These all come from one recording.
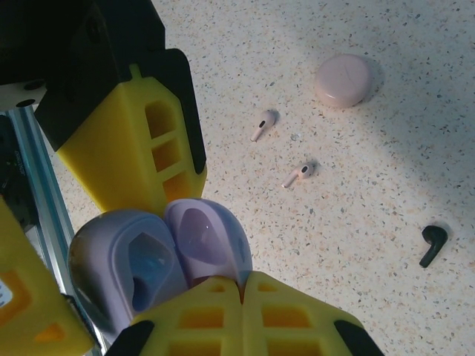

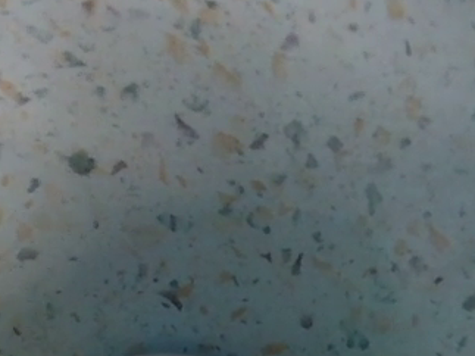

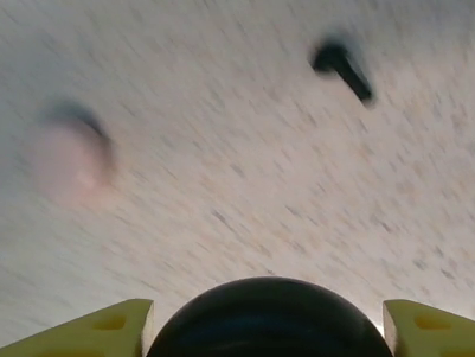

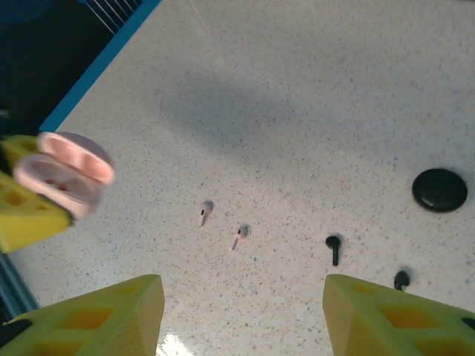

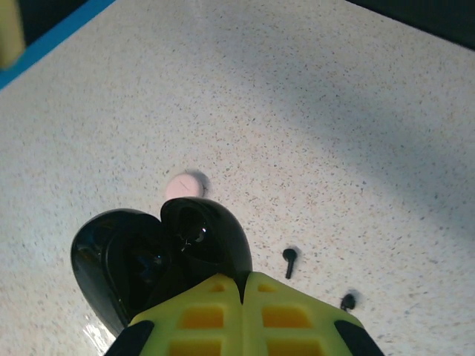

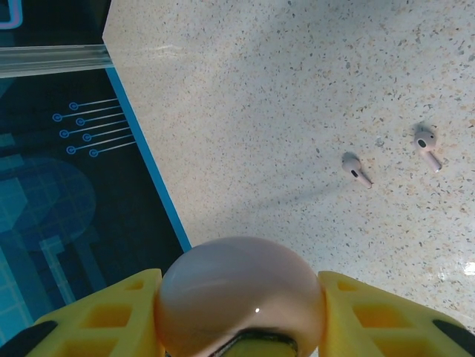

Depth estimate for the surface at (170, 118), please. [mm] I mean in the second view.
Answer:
81 millimeters
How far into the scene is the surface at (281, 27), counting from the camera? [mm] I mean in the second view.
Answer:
81 millimeters
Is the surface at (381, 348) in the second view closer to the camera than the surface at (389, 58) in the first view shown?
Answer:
Yes
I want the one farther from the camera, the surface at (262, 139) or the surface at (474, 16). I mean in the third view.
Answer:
The surface at (262, 139)
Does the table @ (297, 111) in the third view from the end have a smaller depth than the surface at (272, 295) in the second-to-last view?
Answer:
No
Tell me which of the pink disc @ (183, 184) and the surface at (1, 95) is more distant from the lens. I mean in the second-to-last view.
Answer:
The surface at (1, 95)
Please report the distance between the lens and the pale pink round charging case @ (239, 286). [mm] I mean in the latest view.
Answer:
71 millimeters
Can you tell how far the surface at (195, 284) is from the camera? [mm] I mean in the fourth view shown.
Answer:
372 millimeters
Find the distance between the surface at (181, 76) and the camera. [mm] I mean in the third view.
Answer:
231 millimeters
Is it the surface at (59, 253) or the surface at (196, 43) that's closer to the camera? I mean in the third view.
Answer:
The surface at (196, 43)
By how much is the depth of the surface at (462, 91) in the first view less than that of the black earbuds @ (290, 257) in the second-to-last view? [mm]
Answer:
85 millimeters
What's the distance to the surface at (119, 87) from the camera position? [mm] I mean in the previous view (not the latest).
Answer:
488 millimeters
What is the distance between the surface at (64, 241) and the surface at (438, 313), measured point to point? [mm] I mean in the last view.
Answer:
632 millimeters
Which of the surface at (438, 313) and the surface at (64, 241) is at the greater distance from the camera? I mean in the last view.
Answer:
The surface at (64, 241)
